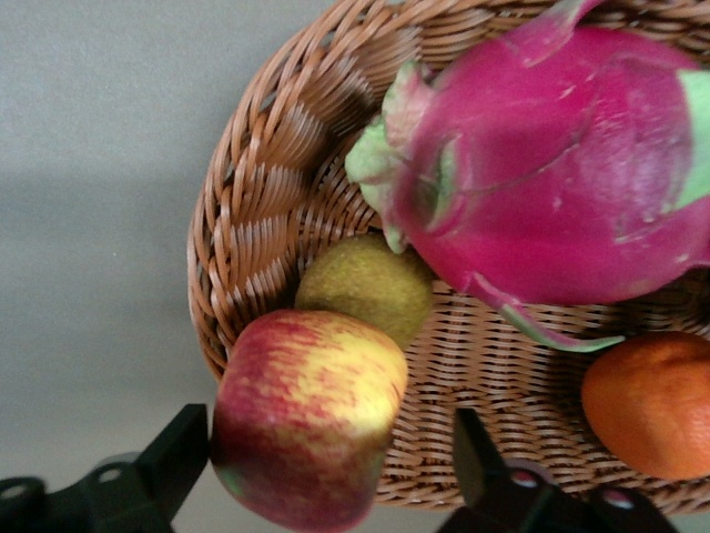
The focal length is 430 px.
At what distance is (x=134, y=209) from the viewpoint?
21.7cm

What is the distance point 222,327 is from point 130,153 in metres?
0.11

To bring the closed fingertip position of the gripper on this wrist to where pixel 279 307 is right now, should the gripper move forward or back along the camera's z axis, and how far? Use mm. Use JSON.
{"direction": "forward", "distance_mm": 29}

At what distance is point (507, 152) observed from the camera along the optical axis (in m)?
0.12

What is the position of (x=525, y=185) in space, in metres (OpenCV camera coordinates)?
(0.047, -0.024, 0.120)

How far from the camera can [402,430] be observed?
0.750 ft

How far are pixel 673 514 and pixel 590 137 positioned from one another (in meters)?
0.23

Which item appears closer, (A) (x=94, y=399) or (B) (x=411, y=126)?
(B) (x=411, y=126)

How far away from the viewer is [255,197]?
162mm

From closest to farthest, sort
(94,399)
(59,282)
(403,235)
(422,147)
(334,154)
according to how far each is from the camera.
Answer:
1. (422,147)
2. (403,235)
3. (334,154)
4. (59,282)
5. (94,399)

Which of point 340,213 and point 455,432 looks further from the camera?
point 340,213

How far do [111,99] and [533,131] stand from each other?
0.19 meters

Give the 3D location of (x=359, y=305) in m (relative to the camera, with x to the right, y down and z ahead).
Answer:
(0.001, 0.014, 0.174)

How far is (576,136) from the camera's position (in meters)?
0.12

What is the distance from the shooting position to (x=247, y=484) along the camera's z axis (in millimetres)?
128

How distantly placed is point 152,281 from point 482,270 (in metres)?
0.17

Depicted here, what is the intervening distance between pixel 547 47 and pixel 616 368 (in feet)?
0.54

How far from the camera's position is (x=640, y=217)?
0.386ft

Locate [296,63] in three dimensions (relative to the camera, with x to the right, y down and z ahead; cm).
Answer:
(-2.1, -6.9, 14.2)

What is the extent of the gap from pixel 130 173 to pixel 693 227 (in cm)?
23.0

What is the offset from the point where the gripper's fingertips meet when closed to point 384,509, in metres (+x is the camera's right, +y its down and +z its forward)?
(0.028, 0.099, 0.125)

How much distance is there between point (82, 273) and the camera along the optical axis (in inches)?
8.86

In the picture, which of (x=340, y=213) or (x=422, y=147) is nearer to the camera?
(x=422, y=147)

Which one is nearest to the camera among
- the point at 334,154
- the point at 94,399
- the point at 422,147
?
the point at 422,147

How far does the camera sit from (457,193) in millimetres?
124

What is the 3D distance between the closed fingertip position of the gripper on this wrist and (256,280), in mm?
68

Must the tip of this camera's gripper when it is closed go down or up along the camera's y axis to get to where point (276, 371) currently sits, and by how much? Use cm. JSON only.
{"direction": "up", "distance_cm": 3.2}
